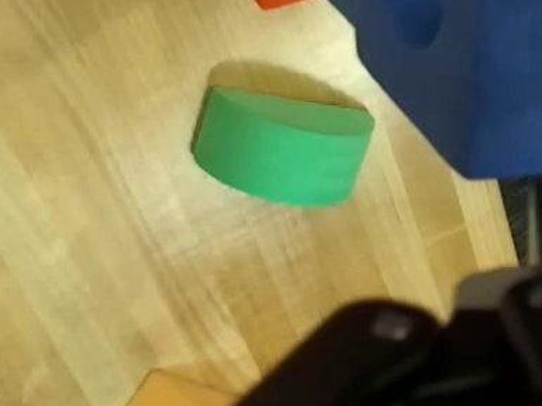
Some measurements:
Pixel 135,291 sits 54 cm from the camera.
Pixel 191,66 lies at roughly 48 cm from the camera.
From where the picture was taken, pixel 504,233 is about 58 cm away.
